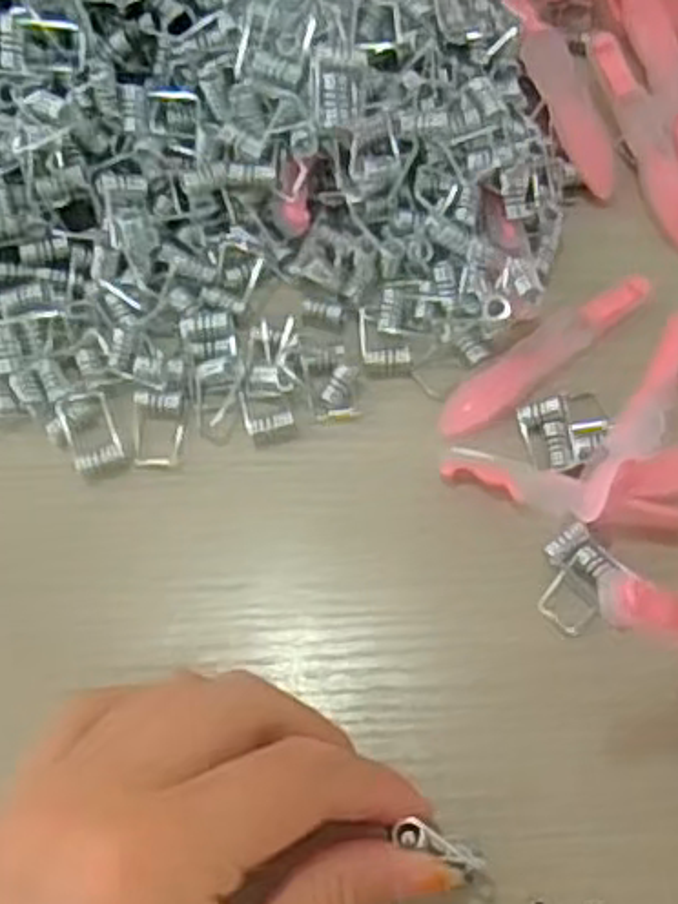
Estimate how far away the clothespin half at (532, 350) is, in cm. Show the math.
Edges: (439, 430), (646, 279)
Actual size: about 7.7 cm
Size in pixels = sqrt((646 - 439)^2 + (430 - 279)^2) = 256 px
Focal length: about 1090 px
Distance = focal length * actual size / size in pixels = 1090 * 7.7 / 256 = 32.8 cm
